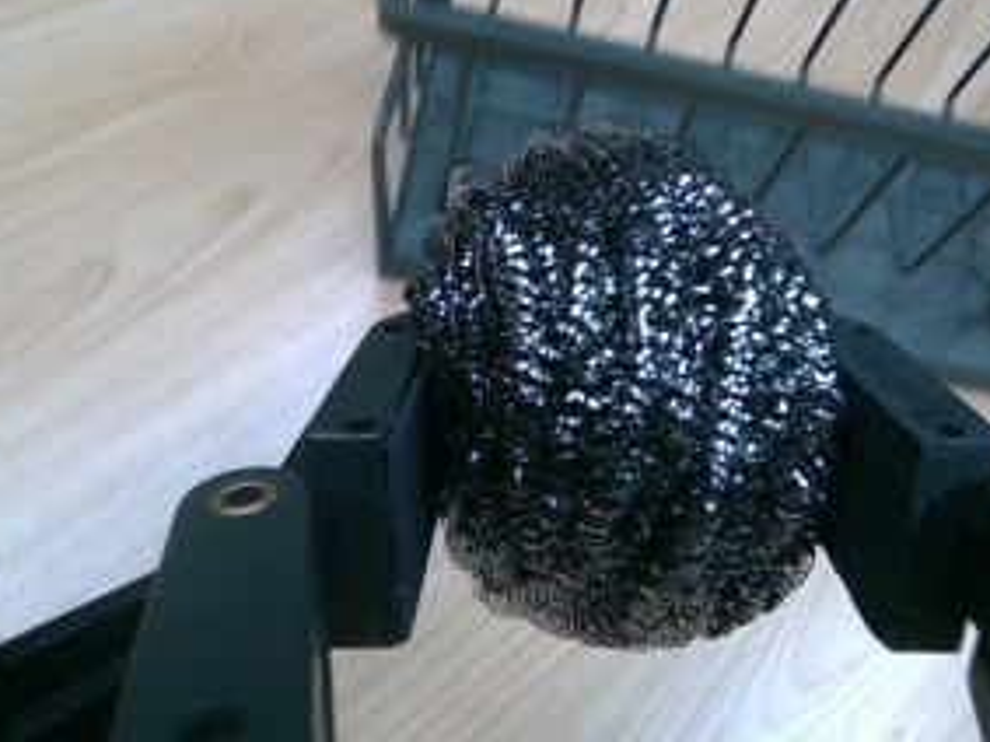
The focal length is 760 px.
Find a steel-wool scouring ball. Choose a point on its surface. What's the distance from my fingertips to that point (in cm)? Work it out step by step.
Where the fingertips would meet: at (607, 373), depth ≈ 11.4 cm
Steel-wool scouring ball: at (617, 302), depth ≈ 7.6 cm
Ahead = object depth - fingertip depth = 7.6 - 11.4 = -3.8 cm
Right of the fingertips ≈ -0.2 cm
Down from the fingertips ≈ -0.9 cm
Straight-line distance = √(ahead² + right² + down²) = √((-3.8)² + (-0.2)² + (-0.9)²) = 3.9 cm
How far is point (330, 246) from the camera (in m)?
0.248
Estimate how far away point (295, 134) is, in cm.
26.7
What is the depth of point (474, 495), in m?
0.080
